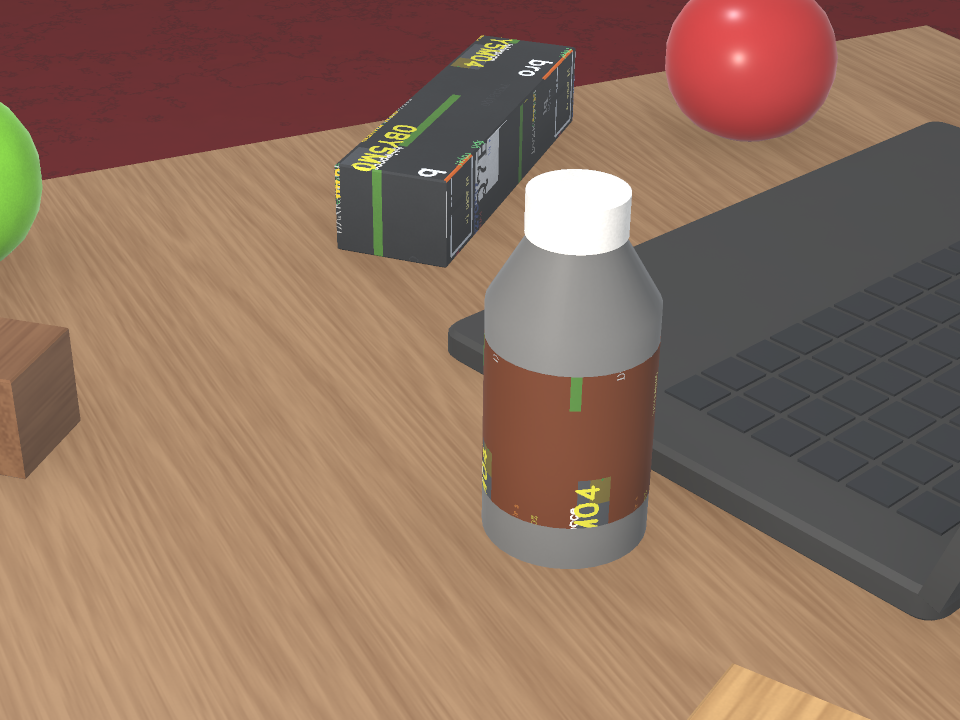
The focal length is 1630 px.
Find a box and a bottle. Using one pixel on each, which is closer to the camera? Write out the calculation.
Box: pixel (454, 151), depth ~ 67.3 cm
Bottle: pixel (570, 379), depth ~ 45.9 cm
Depths: 45.9 < 67.3
Closer to the camera: bottle
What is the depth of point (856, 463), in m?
0.521
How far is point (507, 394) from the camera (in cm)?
47.1
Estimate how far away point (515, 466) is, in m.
0.481
